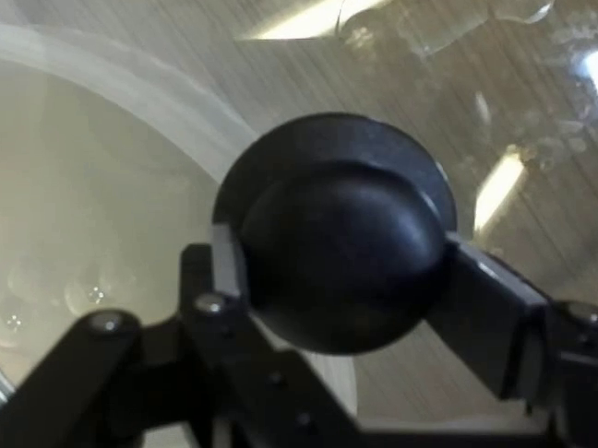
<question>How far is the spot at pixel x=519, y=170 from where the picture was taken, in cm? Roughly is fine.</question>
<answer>24 cm</answer>
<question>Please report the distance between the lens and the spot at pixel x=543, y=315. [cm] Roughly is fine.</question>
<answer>13 cm</answer>
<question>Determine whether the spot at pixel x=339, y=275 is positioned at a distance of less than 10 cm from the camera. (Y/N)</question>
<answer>N</answer>
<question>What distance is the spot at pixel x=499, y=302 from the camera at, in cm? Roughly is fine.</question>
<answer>14 cm</answer>
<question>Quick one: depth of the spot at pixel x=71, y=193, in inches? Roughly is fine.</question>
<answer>11 in</answer>
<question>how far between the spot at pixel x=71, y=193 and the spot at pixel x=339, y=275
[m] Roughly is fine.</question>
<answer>0.16 m</answer>
